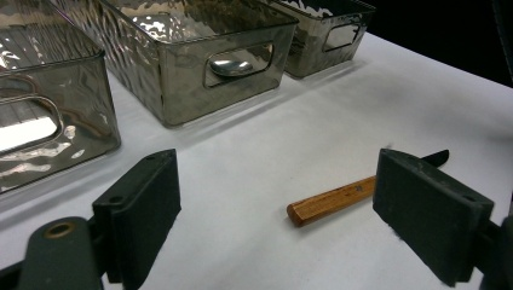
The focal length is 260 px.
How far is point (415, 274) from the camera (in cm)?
16.7
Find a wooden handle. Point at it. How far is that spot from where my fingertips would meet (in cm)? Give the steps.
Where the fingertips would meet: pixel (278, 162), depth: about 11.4 cm
Wooden handle: pixel (309, 209), depth: about 17.7 cm
Forward = object depth - fingertip depth = 17.7 - 11.4 = 6.3 cm
Right of the fingertips: about 2.6 cm
Down from the fingertips: about 3.6 cm
Distance = sqrt(forward^2 + right^2 + down^2) = sqrt(6.3^2 + 2.6^2 + 3.6^2) = 7.7 cm
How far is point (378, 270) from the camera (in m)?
0.165
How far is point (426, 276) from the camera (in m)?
0.167
